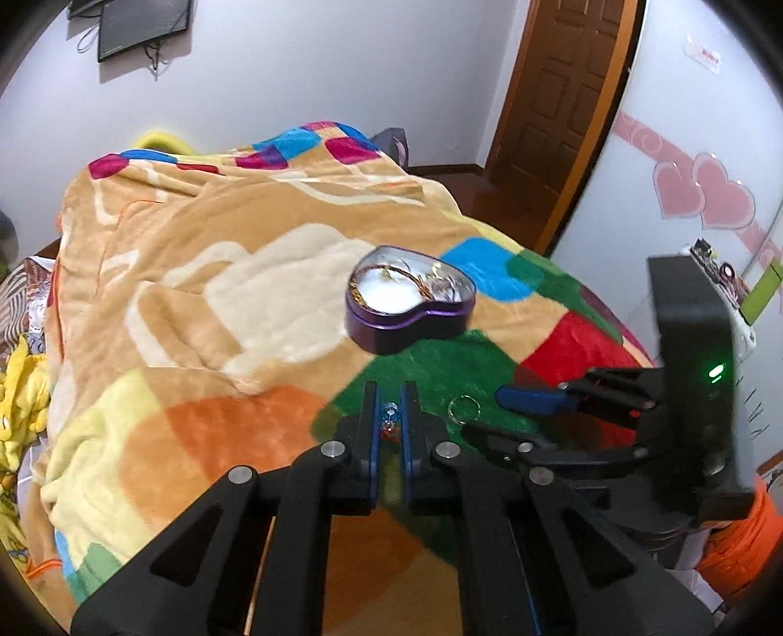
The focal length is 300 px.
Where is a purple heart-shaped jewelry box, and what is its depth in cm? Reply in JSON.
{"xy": [403, 297], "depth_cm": 23.9}
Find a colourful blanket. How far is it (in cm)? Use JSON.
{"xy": [202, 352], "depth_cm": 19.4}
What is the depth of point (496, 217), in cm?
165.0
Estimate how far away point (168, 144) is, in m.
0.839
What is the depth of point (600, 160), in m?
0.824
